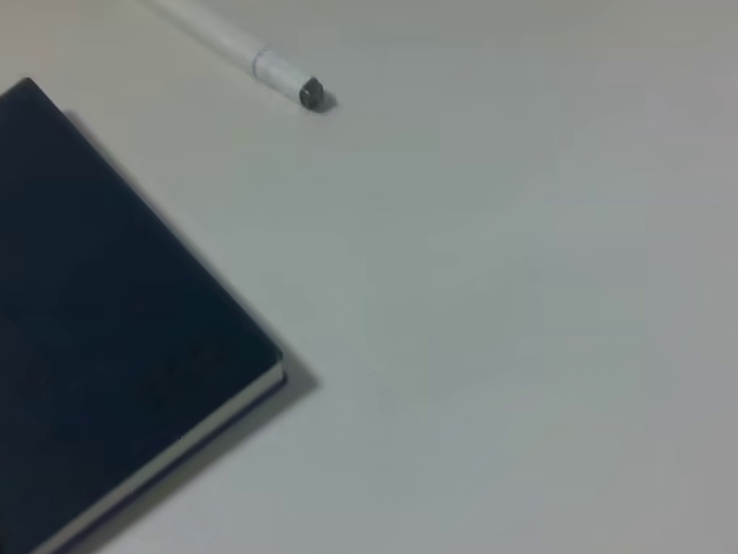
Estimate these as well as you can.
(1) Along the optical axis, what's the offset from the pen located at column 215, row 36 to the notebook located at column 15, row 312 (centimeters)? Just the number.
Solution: -11.5
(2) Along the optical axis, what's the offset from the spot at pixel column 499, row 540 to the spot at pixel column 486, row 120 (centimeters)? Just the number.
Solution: 12.0
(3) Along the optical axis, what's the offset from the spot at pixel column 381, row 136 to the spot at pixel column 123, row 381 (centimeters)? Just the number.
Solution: -9.6
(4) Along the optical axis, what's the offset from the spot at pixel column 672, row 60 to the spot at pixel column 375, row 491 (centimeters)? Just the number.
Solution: -12.6
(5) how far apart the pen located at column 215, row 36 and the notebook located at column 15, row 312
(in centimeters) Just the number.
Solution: 20.2
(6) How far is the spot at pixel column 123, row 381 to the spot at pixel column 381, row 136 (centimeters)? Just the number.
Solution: 18.8
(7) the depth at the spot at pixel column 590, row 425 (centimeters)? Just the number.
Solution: 42.1
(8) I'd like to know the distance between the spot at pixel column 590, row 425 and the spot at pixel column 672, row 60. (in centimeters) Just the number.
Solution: 22.0
